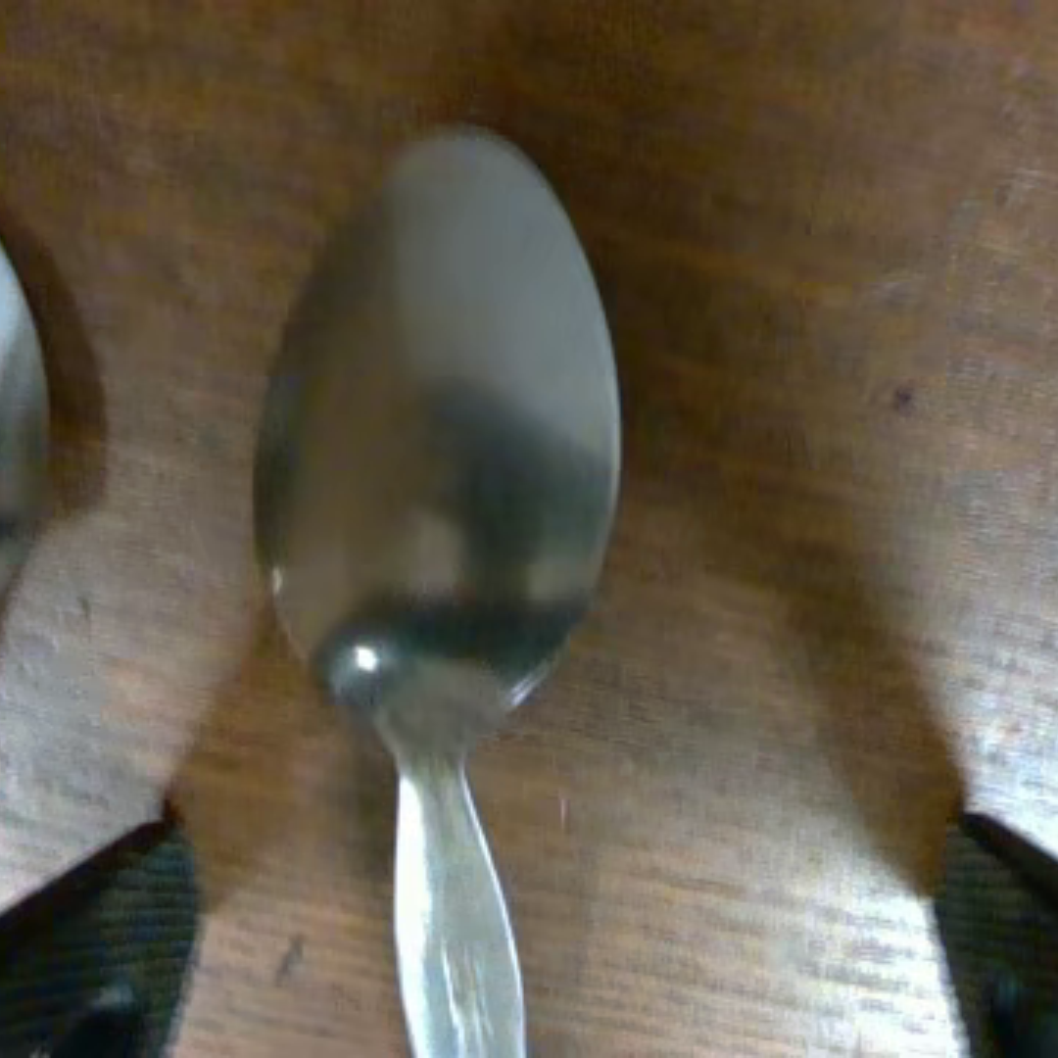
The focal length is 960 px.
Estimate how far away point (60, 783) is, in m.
0.094
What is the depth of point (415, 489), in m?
0.072
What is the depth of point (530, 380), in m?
0.072
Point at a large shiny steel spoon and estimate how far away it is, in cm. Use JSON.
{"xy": [442, 427], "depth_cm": 7.1}
